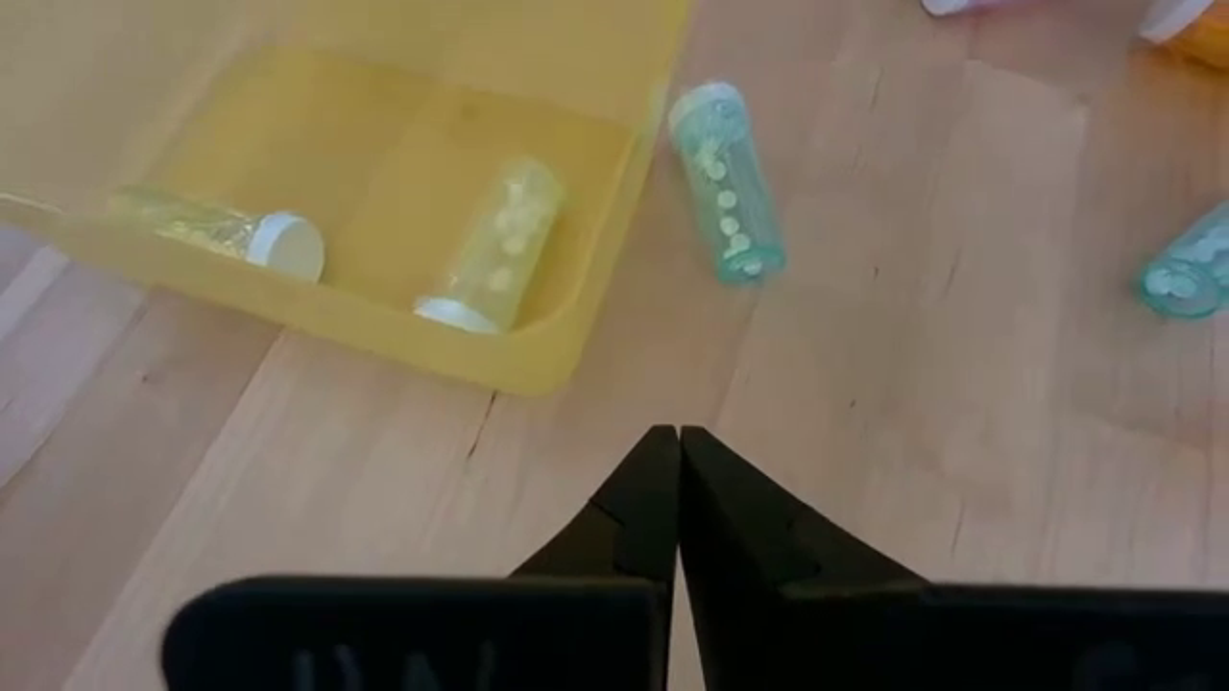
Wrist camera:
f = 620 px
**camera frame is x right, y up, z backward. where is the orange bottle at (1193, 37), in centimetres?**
(21.9, 12.0, -23.5)

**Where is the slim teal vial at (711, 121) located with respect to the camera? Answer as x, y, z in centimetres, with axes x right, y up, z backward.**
(3.1, 7.9, -21.3)

